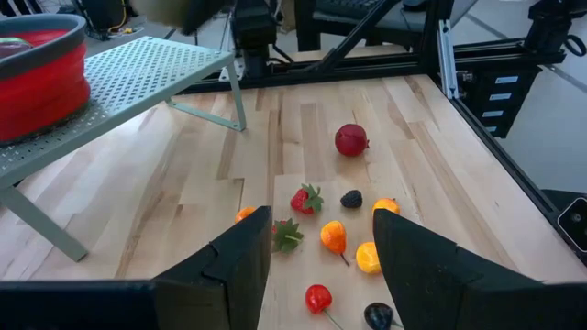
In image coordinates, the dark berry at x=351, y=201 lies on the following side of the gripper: right.
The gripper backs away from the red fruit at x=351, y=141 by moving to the left.
